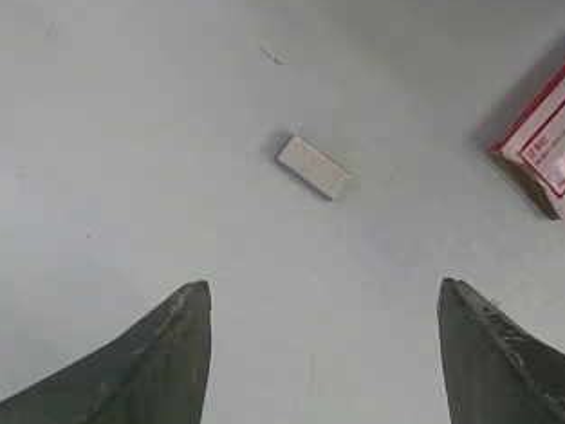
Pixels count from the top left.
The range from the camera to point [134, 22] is 0.266 meters.
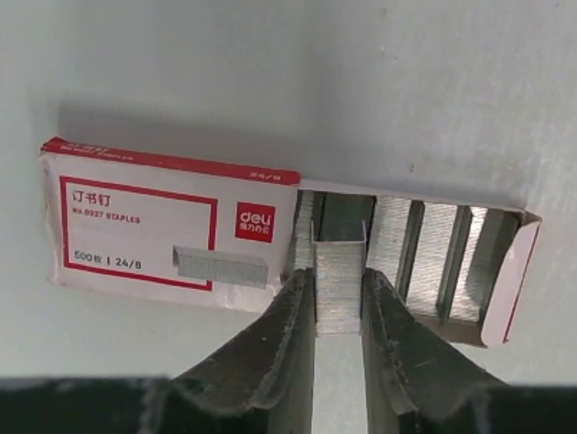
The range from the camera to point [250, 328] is 0.104 meters.
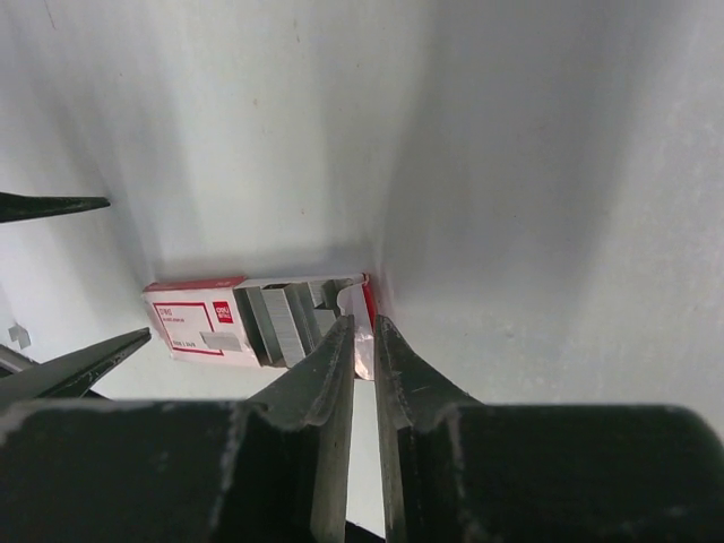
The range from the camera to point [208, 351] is 0.197 meters.
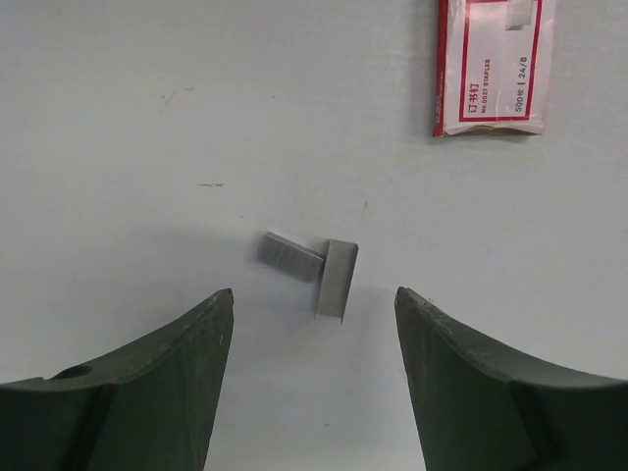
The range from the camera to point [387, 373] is 0.181 meters.
